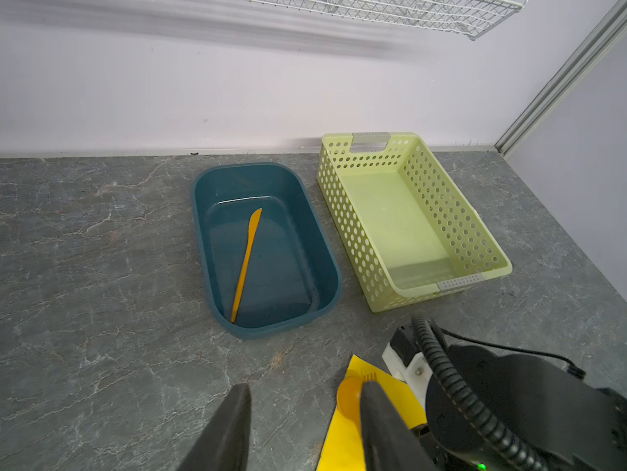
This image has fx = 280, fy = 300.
<question>Any idea how wide the green basket at (422, 249) is?</question>
<answer>I'd estimate 22.4 centimeters.</answer>
<question>Measure the green basket at (422, 249) to the blue bin at (294, 278), straight line.</question>
<answer>24.5 centimeters</answer>
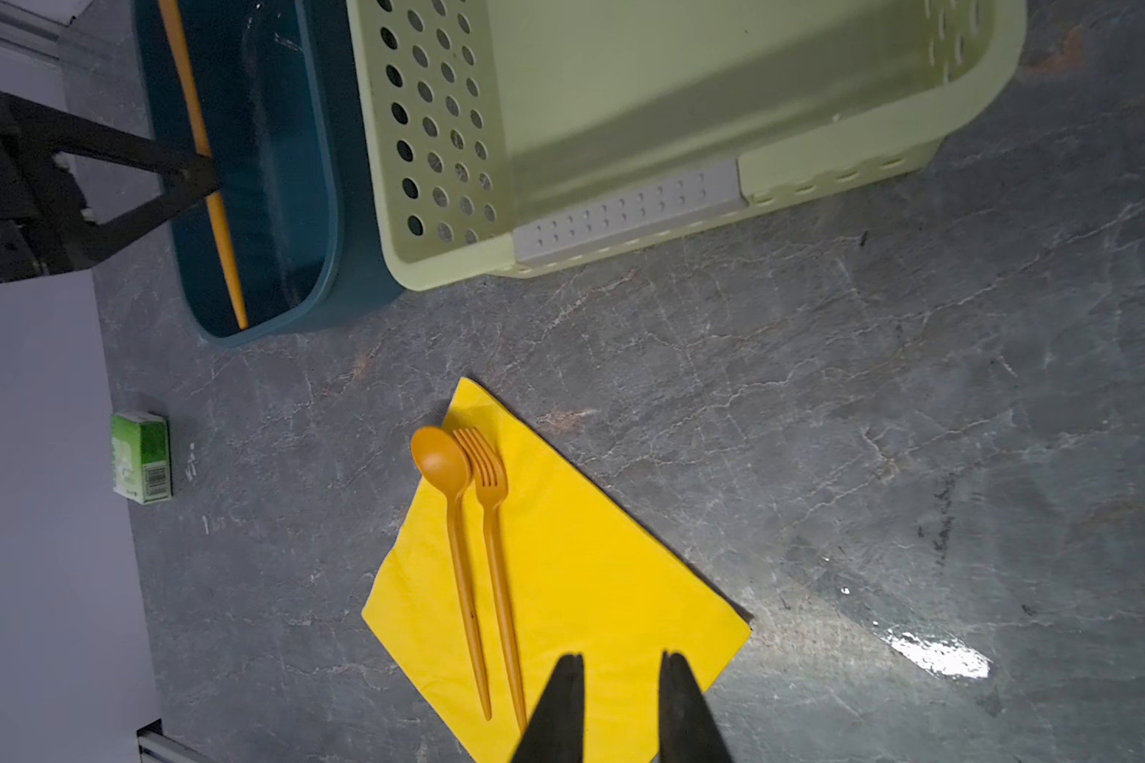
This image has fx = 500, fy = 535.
<question>Measure the small green packet at (136, 430) to the spoon at (442, 462), straight line.</question>
<answer>38.1 centimeters</answer>
